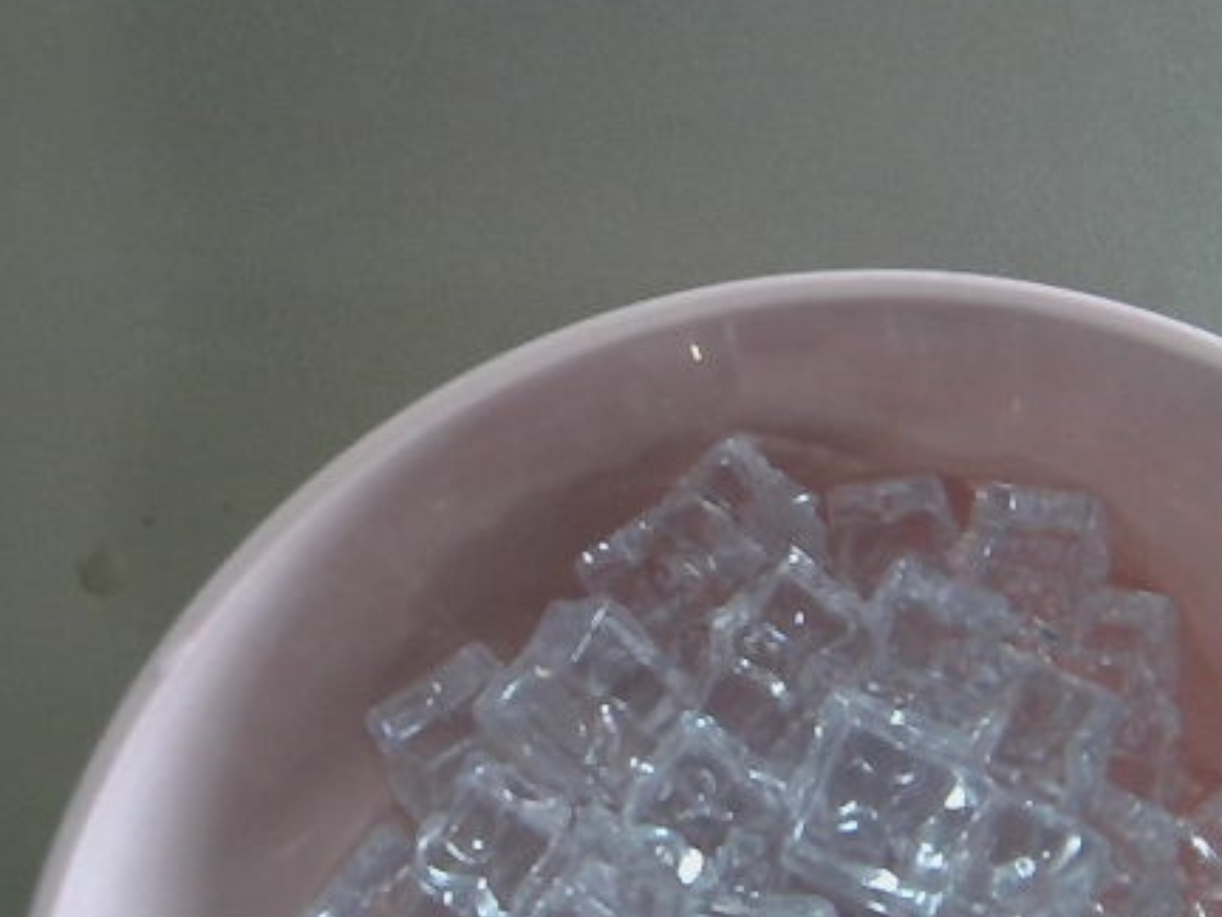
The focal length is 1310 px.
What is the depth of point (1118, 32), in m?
0.256
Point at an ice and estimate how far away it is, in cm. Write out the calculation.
Position in the image: (883, 519)
Edges: (830, 544), (955, 519)
Span in the image = sqrt((955 - 830)**2 + (544 - 519)**2) = 127 px
True span ~ 2.0 cm
Distance = focal length * true span / span in the image = 1310 * 2.0 / 127 = 20.6 cm
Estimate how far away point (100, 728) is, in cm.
25.0
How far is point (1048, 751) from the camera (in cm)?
20.1
